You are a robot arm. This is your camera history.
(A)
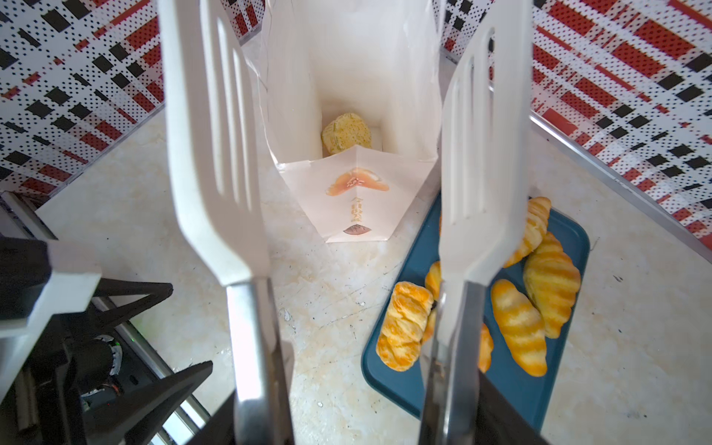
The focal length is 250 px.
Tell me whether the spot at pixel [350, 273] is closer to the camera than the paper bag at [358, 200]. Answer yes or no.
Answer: No
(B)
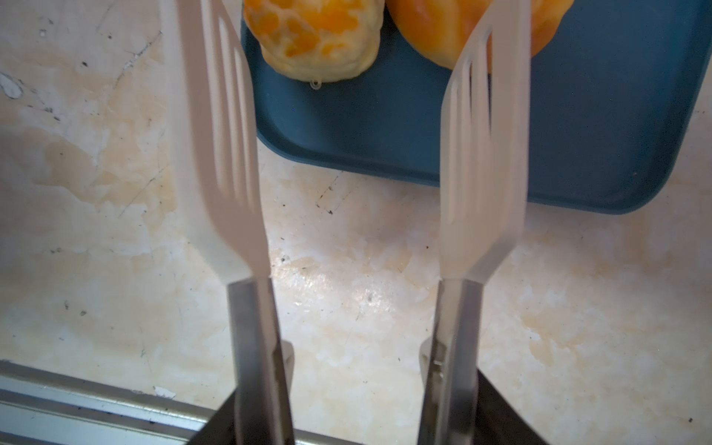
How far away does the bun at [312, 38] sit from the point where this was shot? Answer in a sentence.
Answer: The picture puts the bun at [312, 38] at a depth of 9.9 cm.
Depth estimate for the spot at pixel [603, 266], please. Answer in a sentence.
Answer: The estimated depth of the spot at pixel [603, 266] from the camera is 18.3 cm.
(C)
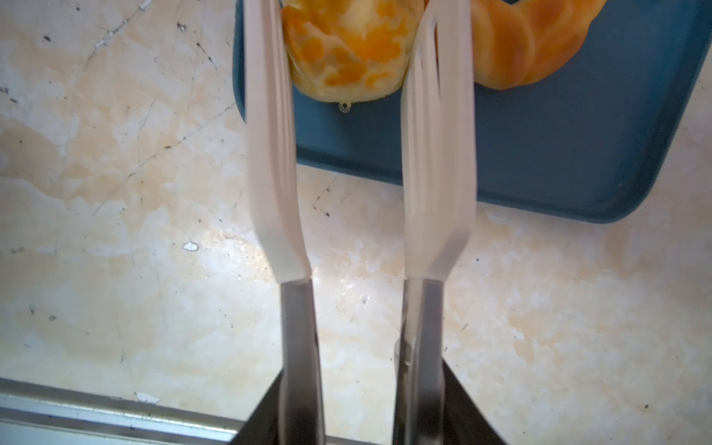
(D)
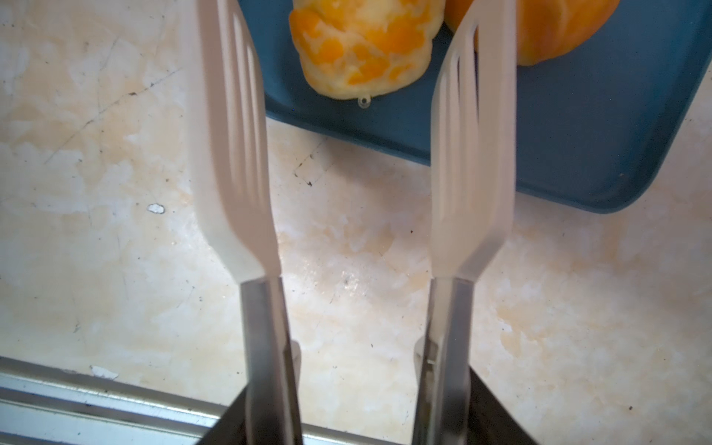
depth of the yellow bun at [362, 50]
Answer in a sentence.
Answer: The scene depth at the yellow bun at [362, 50] is 10.0 cm.
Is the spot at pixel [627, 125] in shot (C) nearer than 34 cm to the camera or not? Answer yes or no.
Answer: Yes
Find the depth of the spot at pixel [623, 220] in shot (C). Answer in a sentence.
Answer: The distance from the camera to the spot at pixel [623, 220] in shot (C) is 18.9 cm.
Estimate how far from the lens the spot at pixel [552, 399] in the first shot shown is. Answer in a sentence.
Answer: From the lens, the spot at pixel [552, 399] in the first shot shown is about 37.5 cm away.
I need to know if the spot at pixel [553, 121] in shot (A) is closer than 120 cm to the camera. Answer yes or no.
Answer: Yes
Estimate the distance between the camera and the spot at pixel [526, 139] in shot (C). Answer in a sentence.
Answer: In camera coordinates, the spot at pixel [526, 139] in shot (C) has a depth of 15.8 cm.
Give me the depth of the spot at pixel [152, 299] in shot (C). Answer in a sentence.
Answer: The camera is separated from the spot at pixel [152, 299] in shot (C) by 14.9 cm.
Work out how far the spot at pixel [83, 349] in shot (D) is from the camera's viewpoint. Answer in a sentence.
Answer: In camera coordinates, the spot at pixel [83, 349] in shot (D) has a depth of 14.3 cm.
